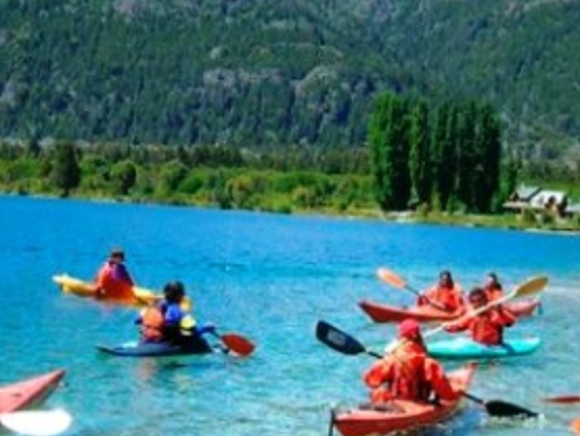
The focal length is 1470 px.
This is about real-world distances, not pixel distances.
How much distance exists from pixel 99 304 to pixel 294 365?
17.9 meters

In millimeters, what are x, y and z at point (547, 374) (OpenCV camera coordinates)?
(7273, 4402, 42116)

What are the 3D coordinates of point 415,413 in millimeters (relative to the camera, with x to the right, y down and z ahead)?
(2473, 3861, 29329)

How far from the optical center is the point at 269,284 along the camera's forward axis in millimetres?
75916

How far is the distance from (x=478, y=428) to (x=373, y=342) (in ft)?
61.5

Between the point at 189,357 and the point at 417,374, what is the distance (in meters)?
12.0

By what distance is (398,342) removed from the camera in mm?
30406

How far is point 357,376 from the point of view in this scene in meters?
40.4

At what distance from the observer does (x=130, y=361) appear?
131 feet

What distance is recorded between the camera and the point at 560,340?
52028 millimetres

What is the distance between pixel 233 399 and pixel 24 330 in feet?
51.5

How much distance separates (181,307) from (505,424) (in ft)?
37.4

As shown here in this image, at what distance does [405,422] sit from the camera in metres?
29.2

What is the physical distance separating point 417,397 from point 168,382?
8.60 m

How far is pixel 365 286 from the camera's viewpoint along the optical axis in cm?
7839

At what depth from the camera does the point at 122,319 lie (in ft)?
173

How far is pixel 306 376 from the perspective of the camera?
39702mm

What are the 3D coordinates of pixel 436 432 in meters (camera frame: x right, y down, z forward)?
(2.98, 4.36, 30.28)
